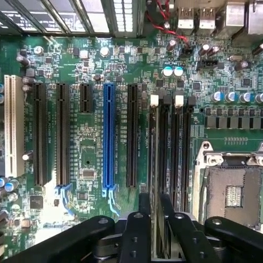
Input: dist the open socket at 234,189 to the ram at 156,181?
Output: 7.3 centimeters
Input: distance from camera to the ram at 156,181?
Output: 19.5 centimeters
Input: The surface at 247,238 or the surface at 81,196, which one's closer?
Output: The surface at 247,238
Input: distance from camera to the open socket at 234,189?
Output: 19.5 centimeters
